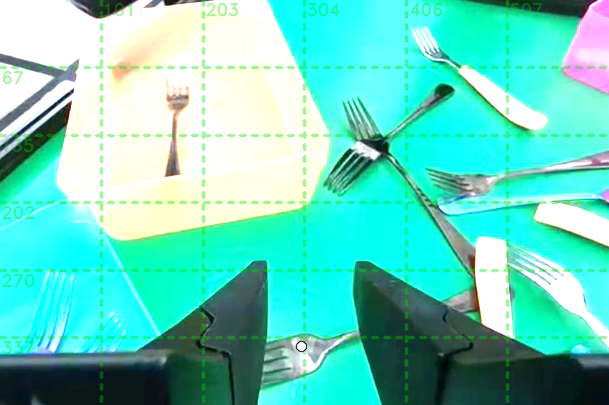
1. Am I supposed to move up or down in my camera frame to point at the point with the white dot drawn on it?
down
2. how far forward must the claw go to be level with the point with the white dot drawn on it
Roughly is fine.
approximately 0.10 m
